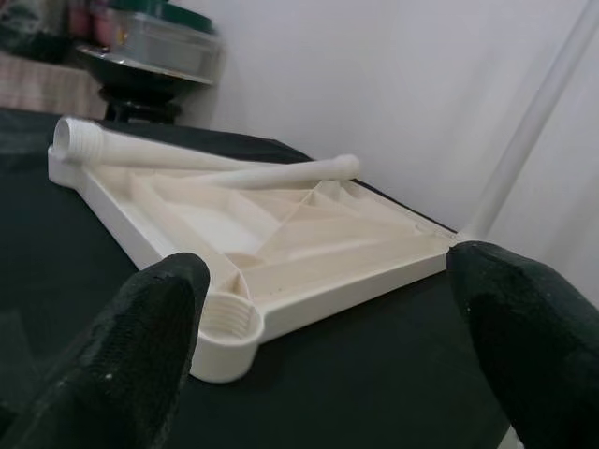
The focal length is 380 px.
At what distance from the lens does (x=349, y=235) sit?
0.504 meters

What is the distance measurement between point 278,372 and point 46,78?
1326 millimetres

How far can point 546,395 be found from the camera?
0.065 meters

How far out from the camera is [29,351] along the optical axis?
0.784ft

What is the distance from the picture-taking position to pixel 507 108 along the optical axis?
28.26 inches

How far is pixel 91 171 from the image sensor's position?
0.409m

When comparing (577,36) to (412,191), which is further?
(412,191)

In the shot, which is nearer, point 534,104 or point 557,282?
point 557,282

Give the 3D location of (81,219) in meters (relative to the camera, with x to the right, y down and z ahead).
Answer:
(-0.234, -0.006, 0.399)

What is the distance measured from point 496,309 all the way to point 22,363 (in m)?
0.269

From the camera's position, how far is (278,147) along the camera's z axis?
0.954 m

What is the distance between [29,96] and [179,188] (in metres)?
1.059

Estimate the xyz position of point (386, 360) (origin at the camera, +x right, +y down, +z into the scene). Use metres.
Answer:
(0.069, 0.113, 0.315)

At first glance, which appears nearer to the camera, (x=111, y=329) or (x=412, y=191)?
(x=111, y=329)

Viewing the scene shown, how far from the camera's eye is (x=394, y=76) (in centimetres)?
84.5

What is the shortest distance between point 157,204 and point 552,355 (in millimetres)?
383

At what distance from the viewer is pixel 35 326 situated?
25.7 centimetres

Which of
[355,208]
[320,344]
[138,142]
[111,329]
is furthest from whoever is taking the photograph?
[355,208]

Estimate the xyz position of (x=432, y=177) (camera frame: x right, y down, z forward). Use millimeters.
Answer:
(283, -103, 824)

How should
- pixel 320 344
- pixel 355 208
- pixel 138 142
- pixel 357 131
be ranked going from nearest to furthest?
1. pixel 320 344
2. pixel 138 142
3. pixel 355 208
4. pixel 357 131

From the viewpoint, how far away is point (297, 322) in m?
0.305

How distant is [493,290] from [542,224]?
737 millimetres

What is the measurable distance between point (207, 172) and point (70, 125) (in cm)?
17.2
